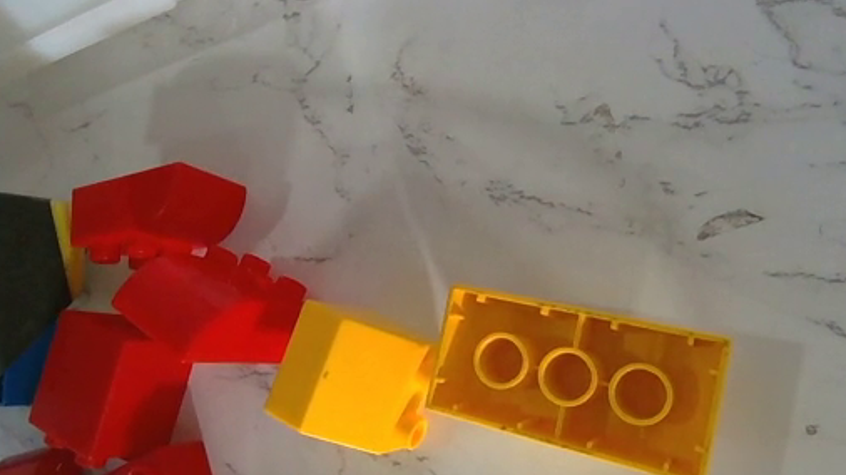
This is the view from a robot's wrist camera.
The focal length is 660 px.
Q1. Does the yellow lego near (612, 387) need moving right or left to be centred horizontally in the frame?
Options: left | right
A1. left

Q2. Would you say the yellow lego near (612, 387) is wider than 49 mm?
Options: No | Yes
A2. No

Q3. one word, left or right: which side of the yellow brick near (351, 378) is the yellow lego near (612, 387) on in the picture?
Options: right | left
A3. right

